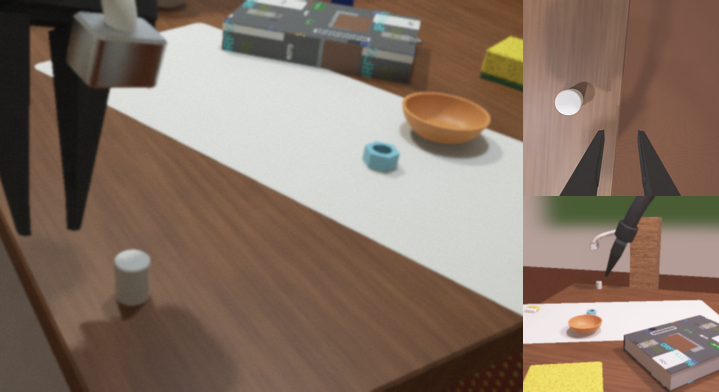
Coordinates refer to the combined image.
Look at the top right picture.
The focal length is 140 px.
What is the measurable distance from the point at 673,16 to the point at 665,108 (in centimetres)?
71.7

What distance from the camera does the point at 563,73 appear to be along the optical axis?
13.2cm

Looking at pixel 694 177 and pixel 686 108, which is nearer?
pixel 686 108

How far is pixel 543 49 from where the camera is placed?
12.7 centimetres

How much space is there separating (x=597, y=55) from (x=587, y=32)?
0.022 m

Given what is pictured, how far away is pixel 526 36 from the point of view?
4.84 inches

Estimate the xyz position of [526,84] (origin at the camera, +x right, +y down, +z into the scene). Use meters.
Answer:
(-0.084, -0.012, 0.126)

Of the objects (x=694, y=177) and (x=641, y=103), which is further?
(x=694, y=177)

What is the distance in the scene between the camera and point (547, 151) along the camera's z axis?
136mm

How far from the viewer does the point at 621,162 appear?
3.765 feet

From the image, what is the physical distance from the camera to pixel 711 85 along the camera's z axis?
4.099 ft

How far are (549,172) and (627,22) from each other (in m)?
0.164

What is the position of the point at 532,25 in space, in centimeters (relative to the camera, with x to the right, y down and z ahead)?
(-7.7, -6.3, 12.3)

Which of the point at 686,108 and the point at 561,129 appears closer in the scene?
the point at 561,129

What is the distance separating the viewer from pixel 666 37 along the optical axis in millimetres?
1123

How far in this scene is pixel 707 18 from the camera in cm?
117.9

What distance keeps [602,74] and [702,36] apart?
52.72 inches

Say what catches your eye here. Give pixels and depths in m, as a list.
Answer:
- cylinder [569,101]: 0.111 m
